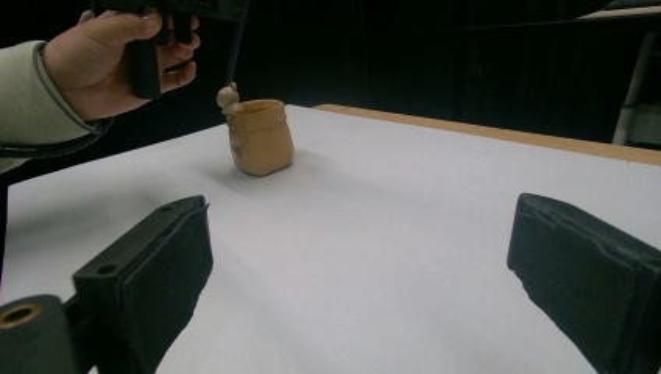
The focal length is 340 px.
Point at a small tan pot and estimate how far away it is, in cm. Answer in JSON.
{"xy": [261, 136], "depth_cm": 38.9}
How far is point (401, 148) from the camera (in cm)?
43.8
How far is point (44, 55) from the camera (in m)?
0.286
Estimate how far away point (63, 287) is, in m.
0.256
